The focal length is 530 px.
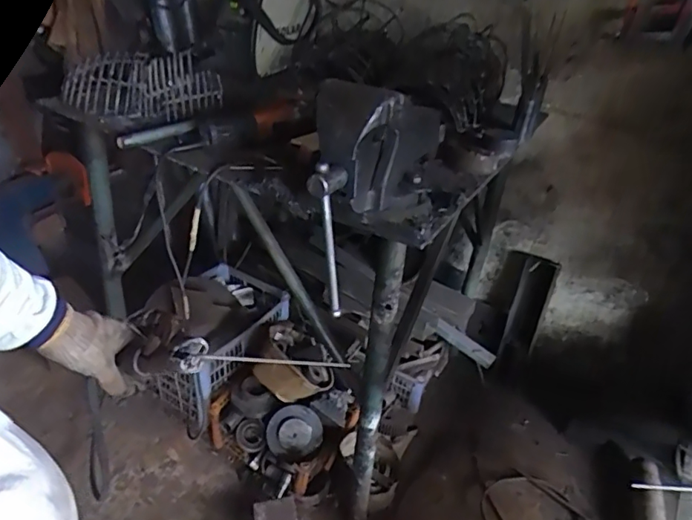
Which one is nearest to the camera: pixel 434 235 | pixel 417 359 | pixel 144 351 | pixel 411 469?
pixel 144 351

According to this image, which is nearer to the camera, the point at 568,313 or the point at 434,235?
the point at 434,235

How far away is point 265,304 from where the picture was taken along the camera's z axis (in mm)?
1747

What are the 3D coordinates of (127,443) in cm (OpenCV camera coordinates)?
(-61.7, 51.8, 148.3)

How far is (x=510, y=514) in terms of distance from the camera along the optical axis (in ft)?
4.713

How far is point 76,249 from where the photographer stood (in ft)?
6.146

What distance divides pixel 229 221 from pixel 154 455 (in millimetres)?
945

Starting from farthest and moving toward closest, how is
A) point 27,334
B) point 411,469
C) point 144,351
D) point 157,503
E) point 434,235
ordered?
point 411,469, point 157,503, point 434,235, point 144,351, point 27,334

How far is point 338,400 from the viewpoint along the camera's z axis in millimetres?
1480

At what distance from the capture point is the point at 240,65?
1319 millimetres

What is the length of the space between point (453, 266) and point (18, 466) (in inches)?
66.23

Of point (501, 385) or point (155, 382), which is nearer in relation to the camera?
point (155, 382)

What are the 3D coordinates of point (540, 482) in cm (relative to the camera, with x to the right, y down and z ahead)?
(55.5, 63.6, 150.3)

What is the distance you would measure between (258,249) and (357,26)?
34.22 inches

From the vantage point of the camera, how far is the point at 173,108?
44.22 inches

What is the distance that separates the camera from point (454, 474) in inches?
59.40

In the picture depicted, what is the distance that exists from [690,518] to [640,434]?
0.582 metres

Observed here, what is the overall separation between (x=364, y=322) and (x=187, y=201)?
33.72 inches

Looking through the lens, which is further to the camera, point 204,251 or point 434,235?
point 204,251

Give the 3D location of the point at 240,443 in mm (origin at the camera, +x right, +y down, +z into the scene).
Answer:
(-291, 505, 1444)

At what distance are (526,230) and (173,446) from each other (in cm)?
124.8

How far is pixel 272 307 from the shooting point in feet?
5.572

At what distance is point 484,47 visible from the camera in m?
1.189
